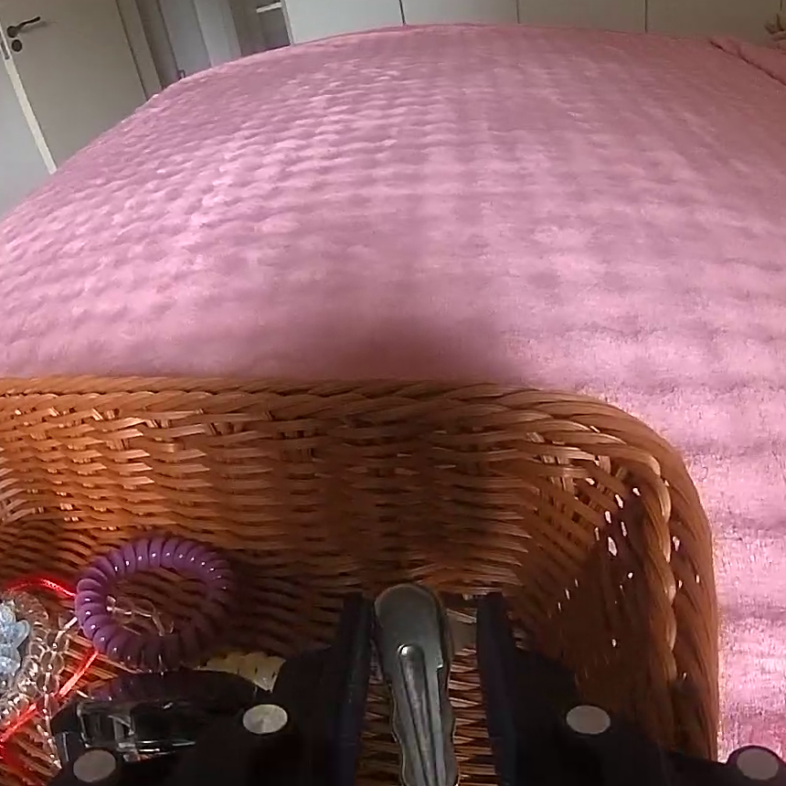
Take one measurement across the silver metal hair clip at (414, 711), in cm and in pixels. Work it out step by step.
Actual size ≈ 1.3 cm
Edge pixels: (392, 713), (453, 709)
Size in pixels = √((453 - 392)² + (713 - 709)²) = 61 px
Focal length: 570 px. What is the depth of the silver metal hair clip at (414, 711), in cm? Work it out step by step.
Depth = focal length × actual size / size in pixels = 570 × 1.3 / 61 = 12.1 cm
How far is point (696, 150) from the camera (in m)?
0.361
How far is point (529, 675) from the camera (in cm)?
8.9
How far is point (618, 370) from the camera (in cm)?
21.8
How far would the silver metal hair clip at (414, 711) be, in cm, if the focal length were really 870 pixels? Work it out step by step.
Depth = focal length × actual size / size in pixels = 870 × 1.3 / 61 = 18.5 cm
